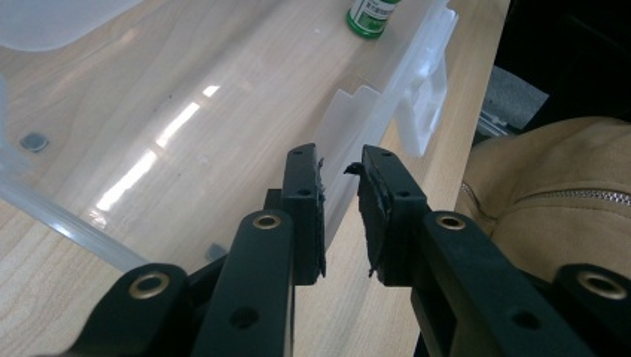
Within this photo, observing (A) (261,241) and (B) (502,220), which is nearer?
(A) (261,241)

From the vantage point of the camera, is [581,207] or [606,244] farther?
[581,207]

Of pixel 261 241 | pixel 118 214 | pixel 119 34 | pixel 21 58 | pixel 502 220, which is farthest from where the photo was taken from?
pixel 502 220

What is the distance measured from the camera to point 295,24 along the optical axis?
28.1 centimetres

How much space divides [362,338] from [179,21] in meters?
0.257

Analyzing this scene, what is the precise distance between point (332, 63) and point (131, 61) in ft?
0.499

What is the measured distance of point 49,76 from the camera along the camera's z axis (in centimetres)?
19.8

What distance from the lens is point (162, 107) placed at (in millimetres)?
211

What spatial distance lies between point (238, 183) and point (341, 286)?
0.090 m

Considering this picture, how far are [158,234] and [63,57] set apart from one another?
0.135m

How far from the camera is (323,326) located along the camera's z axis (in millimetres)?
183

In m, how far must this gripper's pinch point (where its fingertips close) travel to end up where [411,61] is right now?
0.082

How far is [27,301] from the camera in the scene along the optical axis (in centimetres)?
15.0

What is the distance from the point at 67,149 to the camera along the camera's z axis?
0.602ft

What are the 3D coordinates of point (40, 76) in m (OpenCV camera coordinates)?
(-0.168, -0.063, 0.197)

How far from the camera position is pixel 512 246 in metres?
0.233

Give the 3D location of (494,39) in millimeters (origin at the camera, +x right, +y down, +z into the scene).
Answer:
(207, -161, 370)

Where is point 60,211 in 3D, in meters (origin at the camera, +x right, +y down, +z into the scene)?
(-0.135, 0.018, 0.169)

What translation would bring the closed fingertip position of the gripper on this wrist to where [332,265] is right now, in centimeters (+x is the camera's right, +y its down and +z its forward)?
(0.1, 4.6, 8.7)

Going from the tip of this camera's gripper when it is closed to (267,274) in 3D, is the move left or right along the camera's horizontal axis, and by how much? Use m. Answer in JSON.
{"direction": "left", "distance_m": 0.019}

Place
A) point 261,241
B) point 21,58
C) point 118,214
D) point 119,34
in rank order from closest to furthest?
point 261,241, point 118,214, point 21,58, point 119,34

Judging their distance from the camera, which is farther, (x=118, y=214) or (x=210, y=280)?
(x=118, y=214)

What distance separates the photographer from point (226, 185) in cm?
20.2

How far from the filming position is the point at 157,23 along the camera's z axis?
9.40 inches

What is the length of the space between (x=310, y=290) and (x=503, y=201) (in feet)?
0.689

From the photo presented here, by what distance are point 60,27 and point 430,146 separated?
281 millimetres

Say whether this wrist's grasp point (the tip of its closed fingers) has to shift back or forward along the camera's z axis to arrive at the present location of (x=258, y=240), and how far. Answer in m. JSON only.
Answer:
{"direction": "back", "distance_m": 0.044}
